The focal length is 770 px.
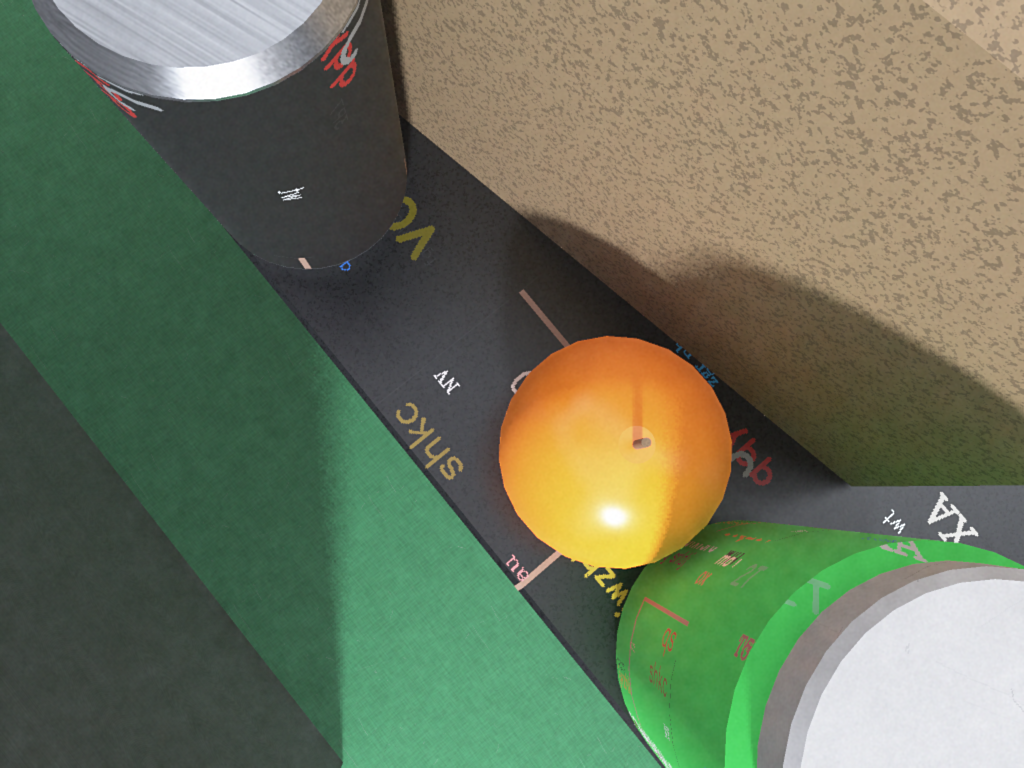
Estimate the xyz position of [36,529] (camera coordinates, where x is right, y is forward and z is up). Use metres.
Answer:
(-0.448, 0.730, -0.137)

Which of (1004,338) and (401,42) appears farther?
(401,42)

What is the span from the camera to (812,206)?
15.2cm

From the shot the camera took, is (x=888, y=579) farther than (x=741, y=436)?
No

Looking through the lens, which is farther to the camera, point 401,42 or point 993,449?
point 401,42

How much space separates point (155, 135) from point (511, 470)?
11.9 centimetres

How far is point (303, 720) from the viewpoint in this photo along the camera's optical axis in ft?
3.176

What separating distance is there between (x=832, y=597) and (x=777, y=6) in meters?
0.105

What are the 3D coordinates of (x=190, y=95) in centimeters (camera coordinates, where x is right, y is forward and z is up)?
(-6.0, 14.5, 5.4)

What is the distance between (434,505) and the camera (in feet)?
3.397

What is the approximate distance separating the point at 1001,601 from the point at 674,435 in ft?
0.274

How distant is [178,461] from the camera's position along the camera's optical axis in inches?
40.17

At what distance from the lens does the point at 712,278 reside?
0.684ft

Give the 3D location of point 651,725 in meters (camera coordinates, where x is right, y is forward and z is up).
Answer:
(0.037, 0.206, -0.091)

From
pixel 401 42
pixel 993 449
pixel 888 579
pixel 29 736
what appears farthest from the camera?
pixel 29 736

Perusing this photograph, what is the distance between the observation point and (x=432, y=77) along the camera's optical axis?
0.745 feet

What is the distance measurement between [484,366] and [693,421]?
8.3cm

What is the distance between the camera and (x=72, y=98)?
3.532 feet

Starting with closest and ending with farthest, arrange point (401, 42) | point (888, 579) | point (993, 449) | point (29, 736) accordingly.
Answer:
point (888, 579) → point (993, 449) → point (401, 42) → point (29, 736)

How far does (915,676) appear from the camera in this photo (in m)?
0.131

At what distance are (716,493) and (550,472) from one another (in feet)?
0.152

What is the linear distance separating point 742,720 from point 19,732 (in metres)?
0.558

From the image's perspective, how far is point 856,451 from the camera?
0.237 metres
